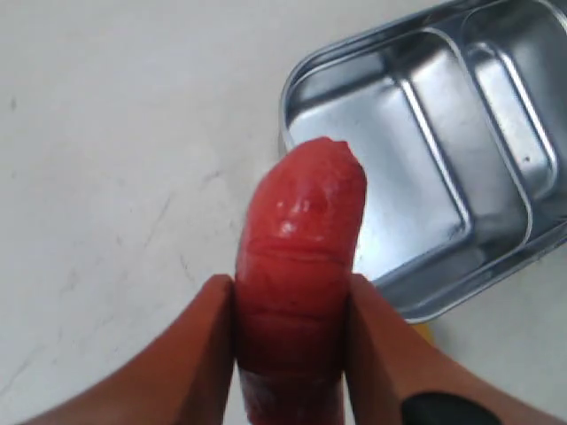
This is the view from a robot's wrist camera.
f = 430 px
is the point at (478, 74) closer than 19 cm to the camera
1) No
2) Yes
1) No
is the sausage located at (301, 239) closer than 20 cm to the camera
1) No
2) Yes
2) Yes
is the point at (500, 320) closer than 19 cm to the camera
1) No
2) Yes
1) No
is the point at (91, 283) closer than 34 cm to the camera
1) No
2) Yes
2) Yes
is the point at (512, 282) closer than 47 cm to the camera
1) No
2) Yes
2) Yes
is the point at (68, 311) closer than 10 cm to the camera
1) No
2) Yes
1) No
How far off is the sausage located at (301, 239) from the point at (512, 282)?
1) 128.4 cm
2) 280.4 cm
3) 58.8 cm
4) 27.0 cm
4) 27.0 cm
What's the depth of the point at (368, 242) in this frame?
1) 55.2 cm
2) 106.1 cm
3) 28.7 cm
3) 28.7 cm
